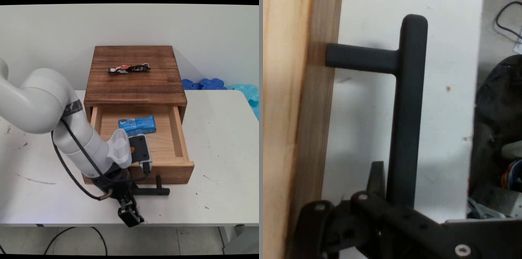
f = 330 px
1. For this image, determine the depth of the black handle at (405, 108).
6 in
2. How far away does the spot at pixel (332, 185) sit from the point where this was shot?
9 in
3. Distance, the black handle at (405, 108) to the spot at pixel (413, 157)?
1 in
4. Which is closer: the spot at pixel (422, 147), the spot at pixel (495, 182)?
the spot at pixel (422, 147)
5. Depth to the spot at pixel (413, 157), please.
6 in
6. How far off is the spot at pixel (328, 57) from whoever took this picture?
7 in
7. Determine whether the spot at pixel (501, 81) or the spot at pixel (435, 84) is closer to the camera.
the spot at pixel (435, 84)
